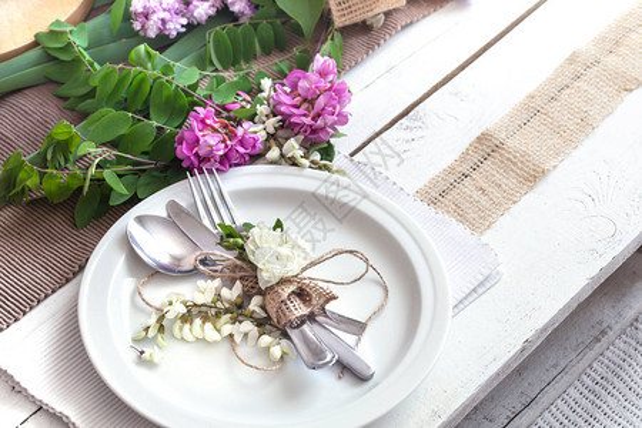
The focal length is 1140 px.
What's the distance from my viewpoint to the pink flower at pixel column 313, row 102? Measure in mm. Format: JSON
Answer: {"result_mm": 853}
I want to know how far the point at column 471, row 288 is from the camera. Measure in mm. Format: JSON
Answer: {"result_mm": 788}
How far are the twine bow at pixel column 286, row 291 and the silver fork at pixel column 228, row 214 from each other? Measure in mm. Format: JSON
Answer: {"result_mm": 99}
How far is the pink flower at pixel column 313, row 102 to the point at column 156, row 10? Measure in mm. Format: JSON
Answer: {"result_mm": 175}
